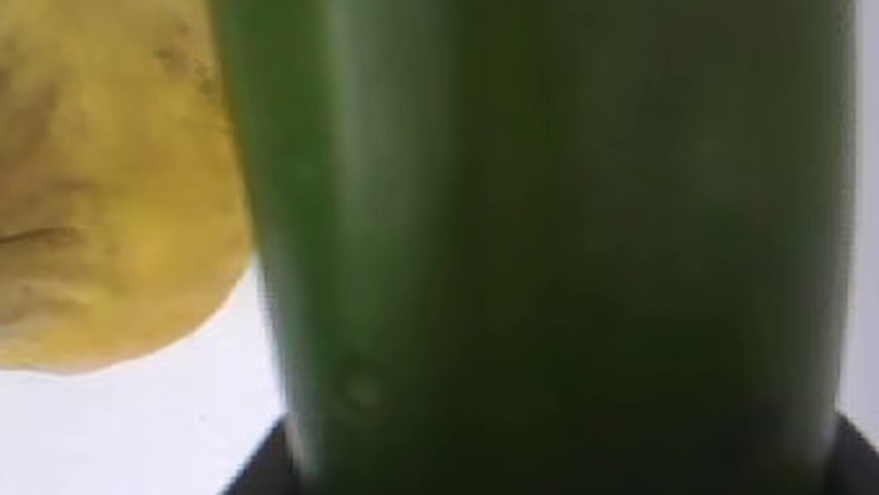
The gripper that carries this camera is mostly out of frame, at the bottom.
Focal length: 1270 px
What is the pear seen at (1, 141)'s position relative to the fingertips, in the tool frame?

6.6 cm to the left, 1.8 cm up and 4.6 cm forward.

Tell me the sideways offset of the cucumber seen at (519, 164) relative to the end effector.

0.3 cm to the left.

